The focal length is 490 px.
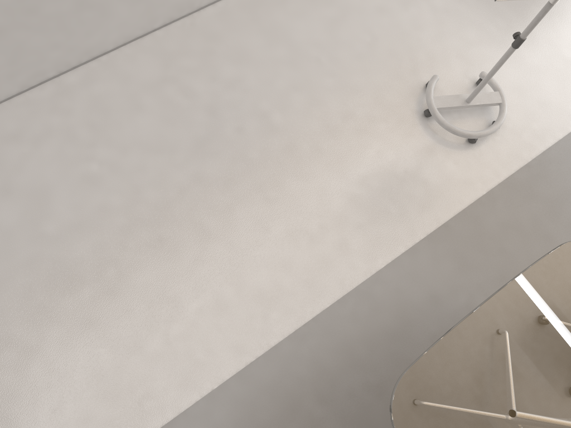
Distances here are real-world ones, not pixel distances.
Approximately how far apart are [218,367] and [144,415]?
0.43 metres

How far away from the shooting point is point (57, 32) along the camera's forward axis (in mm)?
2784

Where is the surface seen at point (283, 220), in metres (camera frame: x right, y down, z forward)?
(-0.01, 0.04, 2.91)

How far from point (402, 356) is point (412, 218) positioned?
2.68 ft

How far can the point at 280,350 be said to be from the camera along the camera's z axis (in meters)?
2.66

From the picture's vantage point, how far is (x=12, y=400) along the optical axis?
2.45m

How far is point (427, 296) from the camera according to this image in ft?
9.37

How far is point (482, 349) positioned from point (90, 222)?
2.11 metres

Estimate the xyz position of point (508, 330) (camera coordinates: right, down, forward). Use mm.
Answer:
(944, 495, 2096)

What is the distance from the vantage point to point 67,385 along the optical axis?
8.19ft

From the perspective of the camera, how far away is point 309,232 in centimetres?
291

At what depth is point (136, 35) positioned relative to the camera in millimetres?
3190

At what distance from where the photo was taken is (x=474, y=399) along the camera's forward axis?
1986mm

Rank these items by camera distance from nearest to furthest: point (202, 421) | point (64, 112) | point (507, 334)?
point (507, 334) → point (202, 421) → point (64, 112)

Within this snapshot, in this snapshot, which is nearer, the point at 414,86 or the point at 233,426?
the point at 233,426

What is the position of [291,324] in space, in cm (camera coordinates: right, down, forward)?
(4, 61, 272)

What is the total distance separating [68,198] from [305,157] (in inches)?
55.4

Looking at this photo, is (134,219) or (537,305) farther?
(134,219)

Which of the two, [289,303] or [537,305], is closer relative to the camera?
[537,305]

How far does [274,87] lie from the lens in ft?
10.5

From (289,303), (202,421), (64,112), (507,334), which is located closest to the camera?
(507,334)

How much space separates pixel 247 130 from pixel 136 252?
100 cm

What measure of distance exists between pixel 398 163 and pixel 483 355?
4.63ft
